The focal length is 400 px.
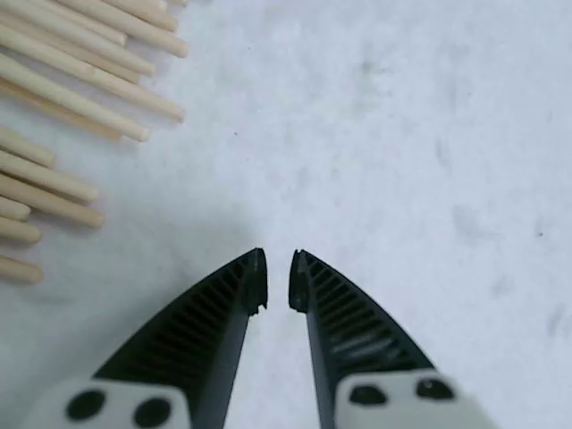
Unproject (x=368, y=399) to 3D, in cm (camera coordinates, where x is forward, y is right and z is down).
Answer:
(7.7, 1.4, 3.5)

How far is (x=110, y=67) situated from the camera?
137 millimetres

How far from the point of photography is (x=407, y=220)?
0.189m

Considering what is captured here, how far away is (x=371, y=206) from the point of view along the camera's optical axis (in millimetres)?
183

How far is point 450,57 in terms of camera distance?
202 mm

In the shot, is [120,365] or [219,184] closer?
[120,365]

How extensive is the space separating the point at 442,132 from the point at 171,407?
174 mm

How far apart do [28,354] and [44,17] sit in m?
0.110

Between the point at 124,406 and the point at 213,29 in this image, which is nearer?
the point at 124,406

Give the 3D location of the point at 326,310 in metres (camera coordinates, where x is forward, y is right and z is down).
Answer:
(0.104, 0.008, 0.025)

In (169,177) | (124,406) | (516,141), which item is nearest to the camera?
(124,406)

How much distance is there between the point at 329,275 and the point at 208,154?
71 millimetres

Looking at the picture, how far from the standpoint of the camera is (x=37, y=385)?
13.4cm

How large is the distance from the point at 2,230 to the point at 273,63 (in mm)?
114

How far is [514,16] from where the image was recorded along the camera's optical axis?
218mm

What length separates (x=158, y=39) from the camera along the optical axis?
0.141 metres

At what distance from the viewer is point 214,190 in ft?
0.517

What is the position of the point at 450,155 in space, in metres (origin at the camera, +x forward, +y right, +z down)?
(0.199, 0.076, -0.029)

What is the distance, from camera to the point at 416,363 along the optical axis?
88mm

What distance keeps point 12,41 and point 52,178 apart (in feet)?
0.148

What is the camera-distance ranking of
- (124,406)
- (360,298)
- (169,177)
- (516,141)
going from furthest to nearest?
(516,141) > (169,177) > (360,298) > (124,406)

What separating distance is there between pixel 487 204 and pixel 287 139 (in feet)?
0.362
